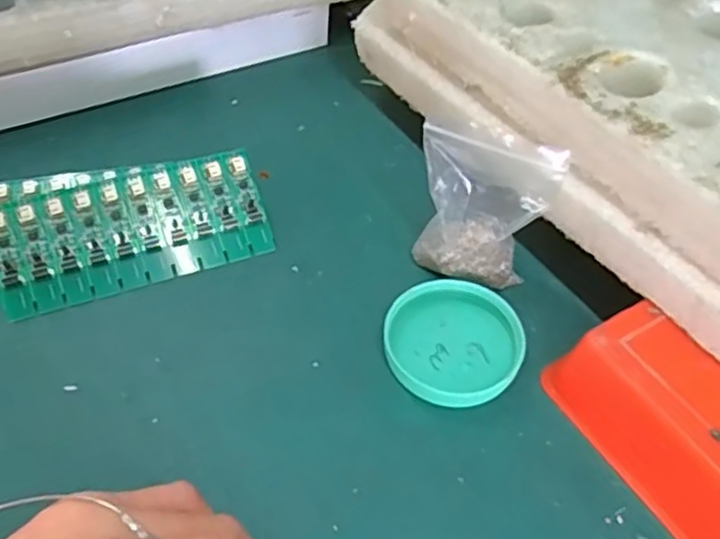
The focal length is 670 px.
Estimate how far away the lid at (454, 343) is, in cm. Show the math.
Endpoints: (382, 342), (526, 342)
Physical size ≈ 7.1 cm
Apparent size = 526 − 382 = 144 px
Depth = focal length × physical size / apparent size = 670 × 7.1 / 144 = 33.0 cm
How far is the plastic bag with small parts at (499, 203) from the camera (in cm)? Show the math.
Endpoints: (502, 133), (462, 278)
Physical size ≈ 7.6 cm
Apparent size = √((502 − 462)² + (278 − 133)²) = 150 px
Depth = focal length × physical size / apparent size = 670 × 7.6 / 150 = 33.9 cm
